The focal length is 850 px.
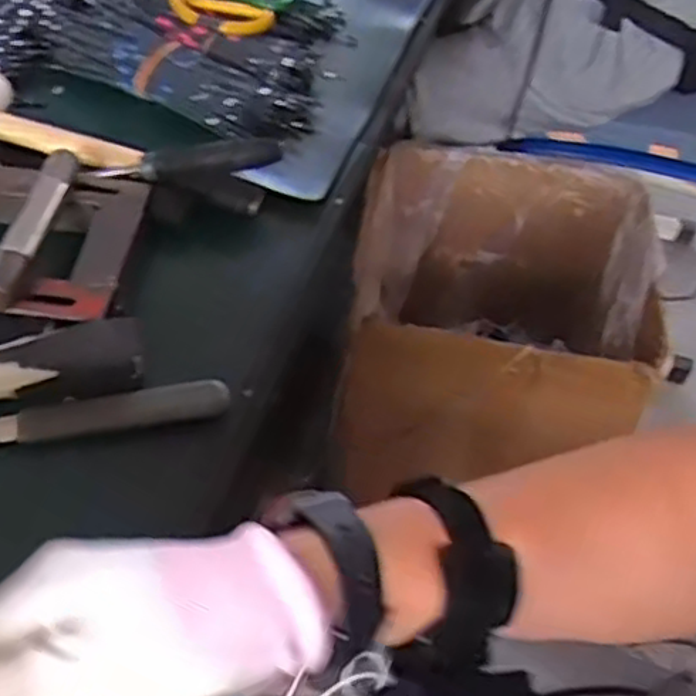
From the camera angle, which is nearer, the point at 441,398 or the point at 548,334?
the point at 441,398

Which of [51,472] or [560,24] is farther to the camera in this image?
[560,24]

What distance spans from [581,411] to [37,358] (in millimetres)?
750

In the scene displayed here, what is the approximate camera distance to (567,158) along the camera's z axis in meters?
1.267

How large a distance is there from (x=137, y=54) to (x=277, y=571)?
20.30 inches

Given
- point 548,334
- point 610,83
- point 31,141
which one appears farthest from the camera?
point 548,334

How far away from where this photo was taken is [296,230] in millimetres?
650

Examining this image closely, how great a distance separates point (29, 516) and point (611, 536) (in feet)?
0.975

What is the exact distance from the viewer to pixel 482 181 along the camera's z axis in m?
1.205

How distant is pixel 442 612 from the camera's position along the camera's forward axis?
0.355 metres

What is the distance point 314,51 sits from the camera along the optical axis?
0.742m

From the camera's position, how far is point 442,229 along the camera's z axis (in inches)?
49.99

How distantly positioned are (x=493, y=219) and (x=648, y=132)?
0.840 ft

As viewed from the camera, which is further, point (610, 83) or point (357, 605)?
point (610, 83)

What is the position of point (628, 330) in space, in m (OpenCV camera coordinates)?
(0.324, -0.022, 1.010)

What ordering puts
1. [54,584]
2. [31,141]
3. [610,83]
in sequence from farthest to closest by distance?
[610,83], [31,141], [54,584]

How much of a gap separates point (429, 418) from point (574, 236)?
39.2cm

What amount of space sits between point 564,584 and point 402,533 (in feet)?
0.268

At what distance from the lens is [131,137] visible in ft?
2.270

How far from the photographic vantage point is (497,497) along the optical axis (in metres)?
0.380

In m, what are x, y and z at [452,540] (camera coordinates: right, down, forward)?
(0.042, 0.079, 0.356)

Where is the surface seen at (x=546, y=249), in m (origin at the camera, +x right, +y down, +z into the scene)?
(0.295, -0.149, 1.290)

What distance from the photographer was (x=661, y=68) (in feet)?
3.970
